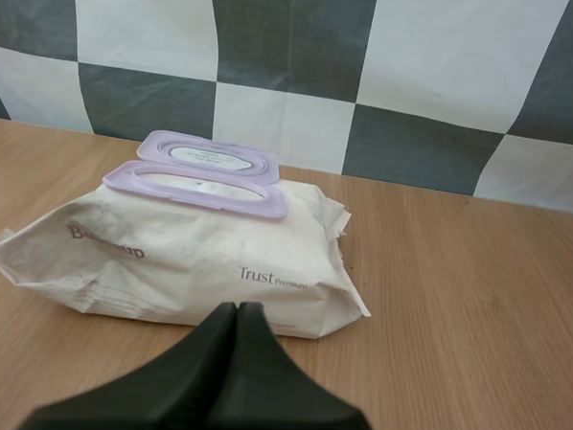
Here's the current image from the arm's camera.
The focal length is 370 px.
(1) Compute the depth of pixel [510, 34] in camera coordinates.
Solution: Somewhere near 33.5 centimeters.
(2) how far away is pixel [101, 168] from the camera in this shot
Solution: Close to 39.4 centimeters.
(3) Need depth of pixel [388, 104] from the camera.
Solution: Close to 39.5 centimeters.
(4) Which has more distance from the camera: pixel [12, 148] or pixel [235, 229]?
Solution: I think pixel [12, 148].
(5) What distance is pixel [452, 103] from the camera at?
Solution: Close to 37.8 centimeters.
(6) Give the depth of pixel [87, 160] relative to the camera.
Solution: That's 40.2 centimeters.
